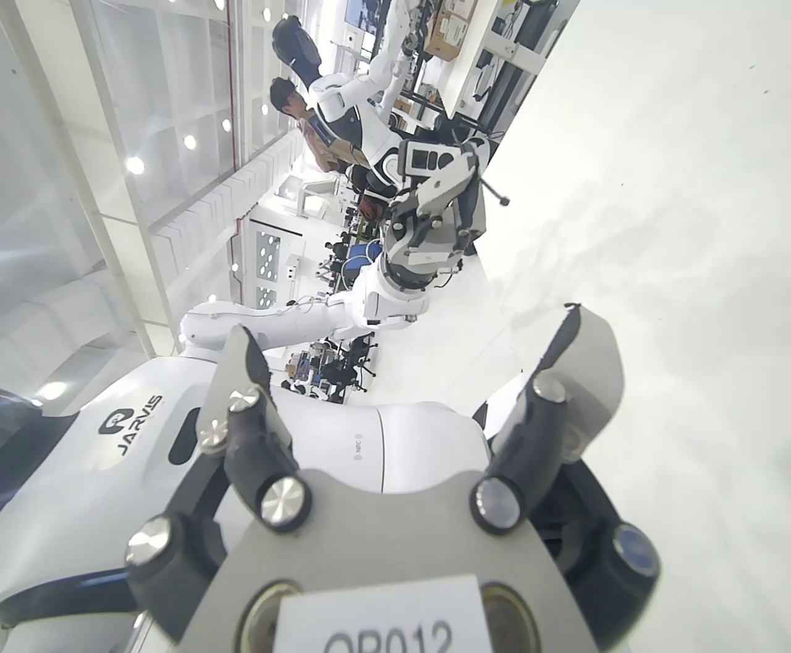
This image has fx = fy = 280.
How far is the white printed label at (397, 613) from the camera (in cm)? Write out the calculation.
Real size ≈ 3.2 cm
Opposite edges: (279, 613), (483, 613)
Apparent size = 483 − 279 = 204 px
Distance from the camera = focal length × real size ÷ apparent size = 280 × 3.2 ÷ 204 = 4.4 cm
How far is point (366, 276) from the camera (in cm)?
38.0
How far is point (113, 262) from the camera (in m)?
4.24
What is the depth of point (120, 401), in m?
0.35
